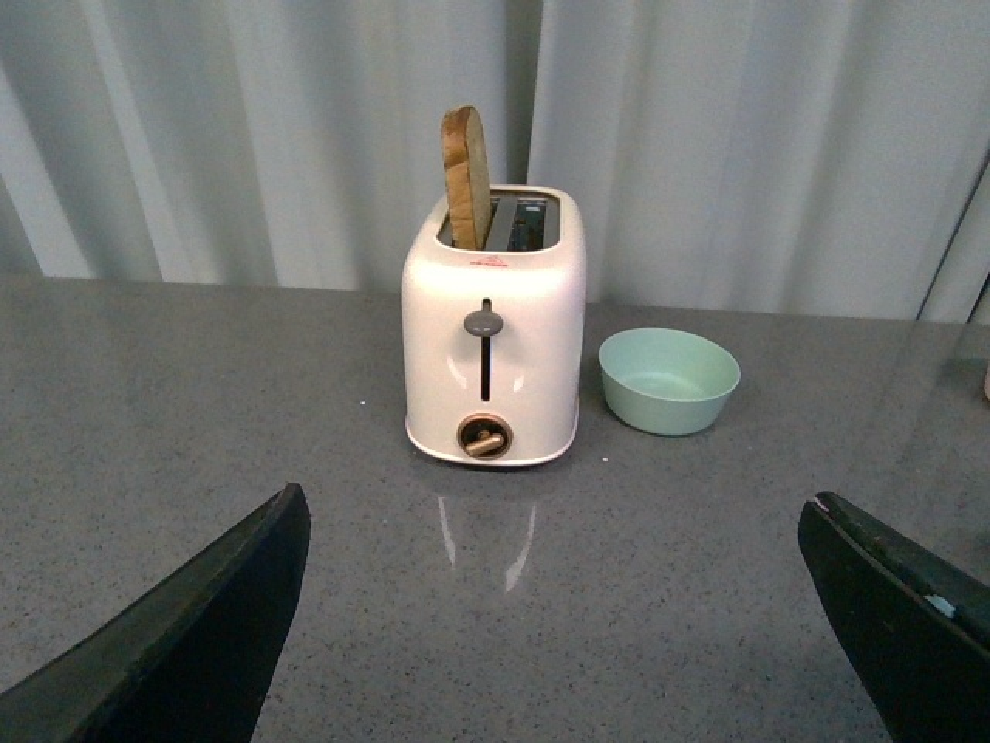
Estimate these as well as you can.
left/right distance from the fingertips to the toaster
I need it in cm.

Left: 0.9 cm

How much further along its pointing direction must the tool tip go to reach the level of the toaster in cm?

Roughly 26.4 cm

